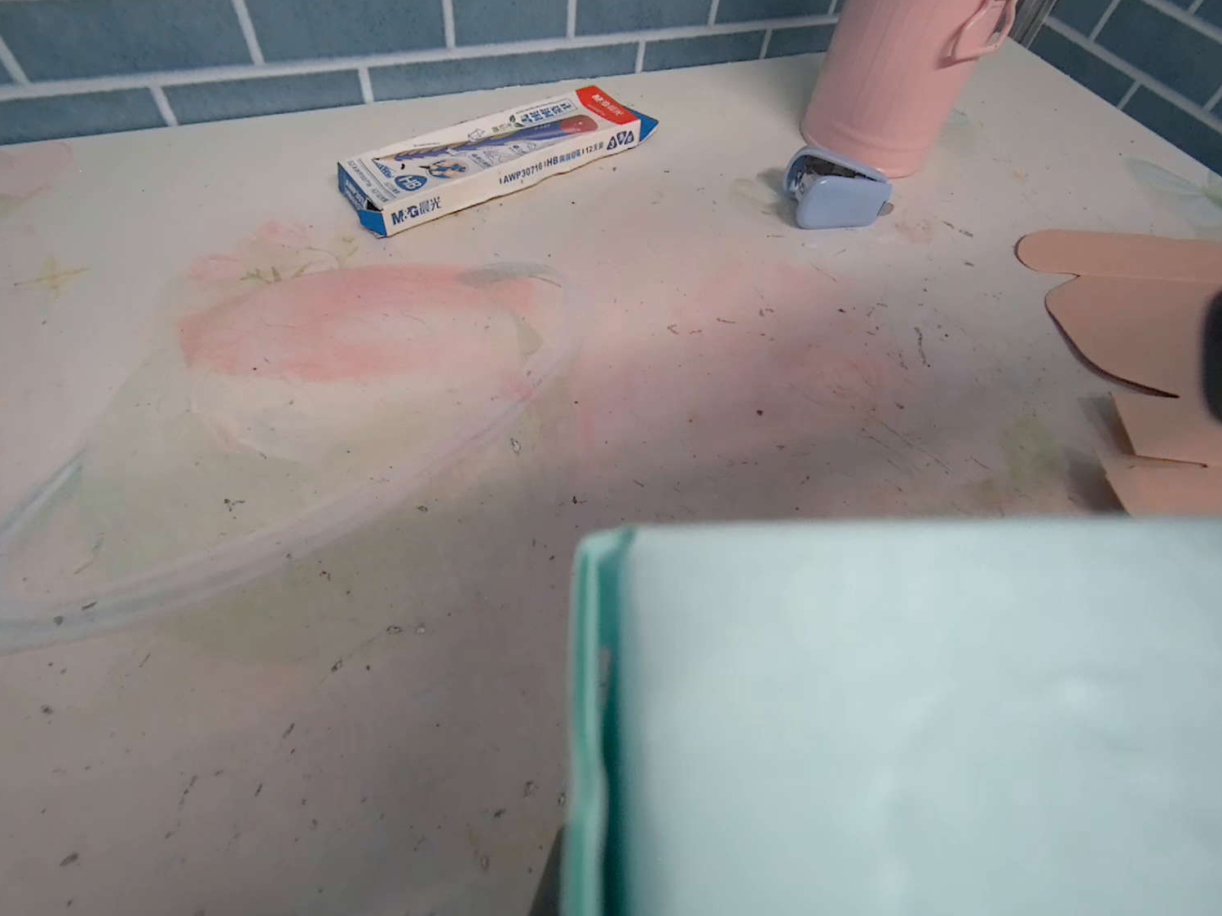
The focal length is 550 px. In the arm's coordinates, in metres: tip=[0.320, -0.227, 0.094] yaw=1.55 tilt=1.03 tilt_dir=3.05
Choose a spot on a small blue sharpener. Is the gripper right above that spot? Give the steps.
Small blue sharpener: at (841, 191)
Where the gripper would land: (560, 872)
Error right in the image: about 0.154 m
Error up in the image: about 0.326 m
Image right, in the arm's axes = (cos(yaw), sin(yaw)) = (cos(1.55), sin(1.55)) = (0.021, 1.000)
Image up, in the arm's axes = (-sin(yaw), cos(yaw)) = (-1.000, 0.021)
Move = error right * image right + error up * image up = 0.154 * (0.021, 1.000) + 0.326 * (-1.000, 0.021) = (-0.323, 0.161) m
New position = tip + move = (0.320, -0.227) + (-0.323, 0.161) = (-0.003, -0.066) m
Length of the move = sqrt((-0.323)^2 + 0.161^2) = 0.361 m
Lined up (within 0.02 m)? 0.361 >= 0.02, so no
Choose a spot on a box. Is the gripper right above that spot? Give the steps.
Box: at (434, 174)
Where the gripper would land: (560, 872)
Error right in the image: about -0.084 m
Error up in the image: about 0.315 m
Image right, in the arm's axes = (cos(yaw), sin(yaw)) = (cos(1.55), sin(1.55)) = (0.021, 1.000)
Image up, in the arm's axes = (-sin(yaw), cos(yaw)) = (-1.000, 0.021)
Move = error right * image right + error up * image up = -0.084 * (0.021, 1.000) + 0.315 * (-1.000, 0.021) = (-0.317, -0.077) m
New position = tip + move = (0.320, -0.227) + (-0.317, -0.077) = (0.003, -0.304) m
Length of the move = sqrt((-0.317)^2 + (-0.077)^2) = 0.326 m
Lined up (within 0.02 m)? 0.326 >= 0.02, so no
